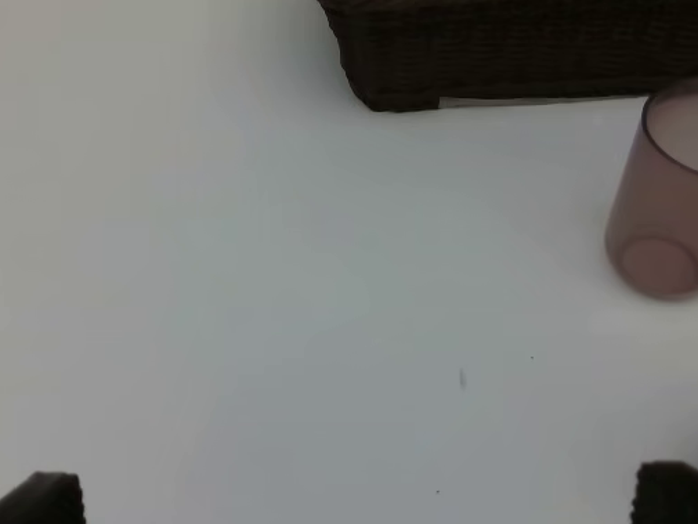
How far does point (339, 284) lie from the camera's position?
0.476 metres

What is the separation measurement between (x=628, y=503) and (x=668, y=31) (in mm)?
284

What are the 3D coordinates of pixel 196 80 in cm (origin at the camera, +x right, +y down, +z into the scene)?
(-10.8, -12.8, 59.9)

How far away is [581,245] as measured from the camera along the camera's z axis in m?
0.491

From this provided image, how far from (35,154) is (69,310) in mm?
137

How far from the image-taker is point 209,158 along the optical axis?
1.791ft

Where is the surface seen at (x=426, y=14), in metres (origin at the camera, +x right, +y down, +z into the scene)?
(0.044, -0.142, 0.491)

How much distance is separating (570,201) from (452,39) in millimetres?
120

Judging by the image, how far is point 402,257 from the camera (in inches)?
19.22

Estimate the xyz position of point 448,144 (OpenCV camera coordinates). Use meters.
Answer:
(0.065, -0.076, 0.550)

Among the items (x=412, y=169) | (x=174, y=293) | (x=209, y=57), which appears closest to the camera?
(x=174, y=293)

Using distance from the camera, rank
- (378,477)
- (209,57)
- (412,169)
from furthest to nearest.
(209,57)
(412,169)
(378,477)

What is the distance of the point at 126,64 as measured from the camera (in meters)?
0.612

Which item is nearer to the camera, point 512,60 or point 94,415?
point 94,415

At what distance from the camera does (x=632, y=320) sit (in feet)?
1.499

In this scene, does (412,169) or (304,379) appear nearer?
(304,379)

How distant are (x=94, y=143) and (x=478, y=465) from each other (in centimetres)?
32.8

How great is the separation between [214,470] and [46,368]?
11.2cm

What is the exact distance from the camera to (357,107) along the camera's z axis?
0.576 metres

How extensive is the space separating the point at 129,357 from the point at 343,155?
0.635ft

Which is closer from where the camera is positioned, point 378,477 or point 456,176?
point 378,477

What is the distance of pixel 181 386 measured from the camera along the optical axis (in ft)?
1.419

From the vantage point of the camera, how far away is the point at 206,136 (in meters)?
0.560
